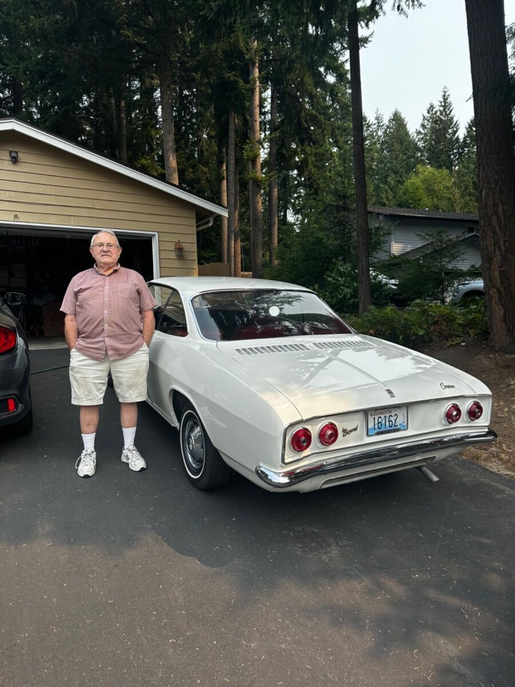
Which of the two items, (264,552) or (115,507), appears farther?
(115,507)

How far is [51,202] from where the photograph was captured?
9203 millimetres

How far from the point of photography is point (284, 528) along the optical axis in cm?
297

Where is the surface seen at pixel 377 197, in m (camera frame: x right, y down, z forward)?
(13.93, -16.99, 55.06)

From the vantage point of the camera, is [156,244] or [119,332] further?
[156,244]

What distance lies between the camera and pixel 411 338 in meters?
6.99

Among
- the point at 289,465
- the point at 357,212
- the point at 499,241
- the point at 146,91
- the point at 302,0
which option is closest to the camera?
the point at 289,465

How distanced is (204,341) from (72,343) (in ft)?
3.35

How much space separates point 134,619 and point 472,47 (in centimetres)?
693

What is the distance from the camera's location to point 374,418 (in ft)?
9.29

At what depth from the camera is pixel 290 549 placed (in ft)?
9.02

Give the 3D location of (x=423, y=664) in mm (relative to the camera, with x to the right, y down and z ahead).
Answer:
(686, 1331, 1962)

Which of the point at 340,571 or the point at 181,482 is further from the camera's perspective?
the point at 181,482

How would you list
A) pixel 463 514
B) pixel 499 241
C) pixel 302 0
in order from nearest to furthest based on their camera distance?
pixel 463 514
pixel 499 241
pixel 302 0

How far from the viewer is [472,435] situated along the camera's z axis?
121 inches

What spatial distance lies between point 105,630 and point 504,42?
7.10m

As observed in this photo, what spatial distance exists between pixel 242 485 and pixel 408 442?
1.29 metres

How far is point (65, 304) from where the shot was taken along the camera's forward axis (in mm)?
3605

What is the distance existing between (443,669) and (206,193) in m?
26.3

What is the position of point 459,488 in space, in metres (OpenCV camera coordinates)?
(1.52, 1.09, 3.56)

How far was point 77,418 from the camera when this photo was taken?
17.1 feet

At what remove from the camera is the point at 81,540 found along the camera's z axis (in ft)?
9.27

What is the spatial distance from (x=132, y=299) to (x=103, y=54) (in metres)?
16.2
